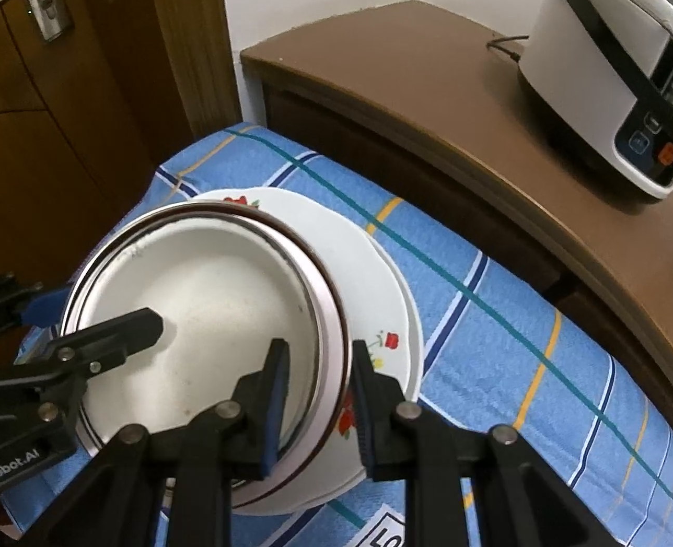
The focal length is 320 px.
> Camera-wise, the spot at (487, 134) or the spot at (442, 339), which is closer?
The spot at (442, 339) is closer to the camera.
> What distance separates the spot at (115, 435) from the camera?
It's 0.059 meters away.
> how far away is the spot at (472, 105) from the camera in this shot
About 0.241 meters from the camera.
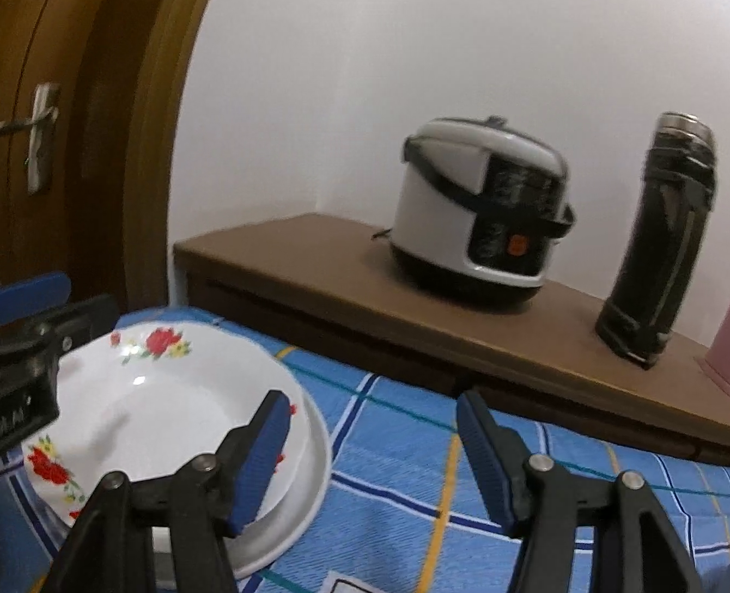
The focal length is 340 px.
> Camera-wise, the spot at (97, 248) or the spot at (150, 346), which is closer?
The spot at (150, 346) is closer to the camera.
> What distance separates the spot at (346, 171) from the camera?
It's 0.684 meters away.
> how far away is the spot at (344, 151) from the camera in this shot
About 0.670 meters from the camera.
